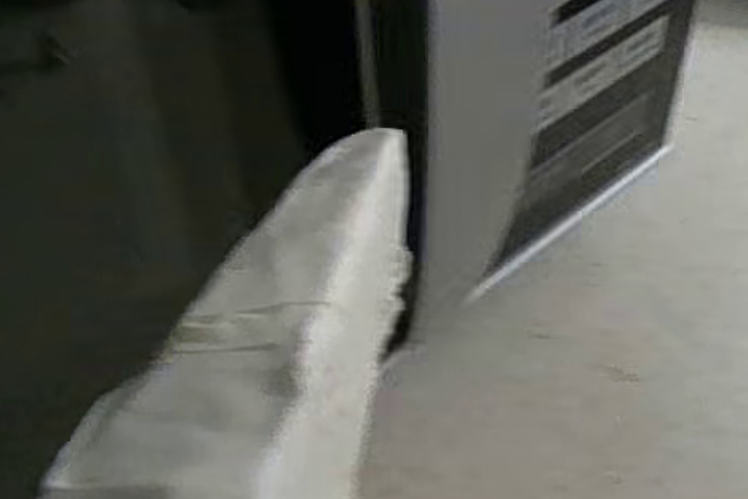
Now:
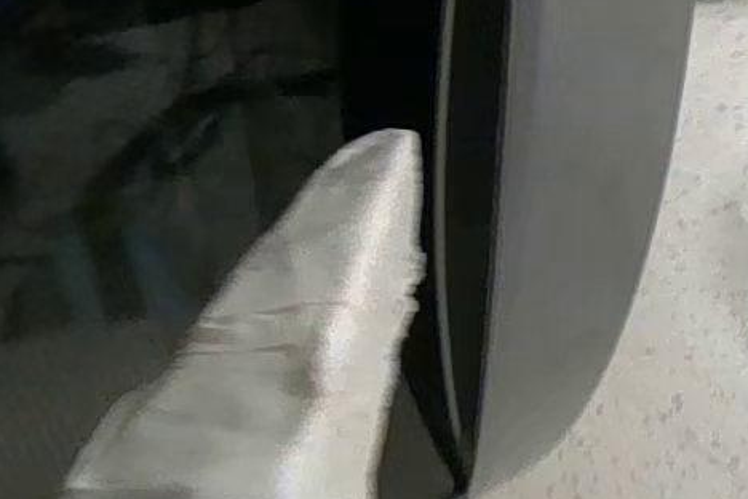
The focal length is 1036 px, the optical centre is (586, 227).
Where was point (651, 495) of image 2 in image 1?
out of view
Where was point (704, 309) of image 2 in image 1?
out of view
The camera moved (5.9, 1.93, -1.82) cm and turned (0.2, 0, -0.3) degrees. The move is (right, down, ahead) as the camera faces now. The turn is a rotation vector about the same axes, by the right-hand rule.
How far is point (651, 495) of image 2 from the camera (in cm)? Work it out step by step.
In image 1: out of view, so can't triangulate
Estimated depth ≈ 30.4 cm
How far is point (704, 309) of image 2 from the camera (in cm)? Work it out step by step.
In image 1: out of view, so can't triangulate
Estimated depth ≈ 35.6 cm
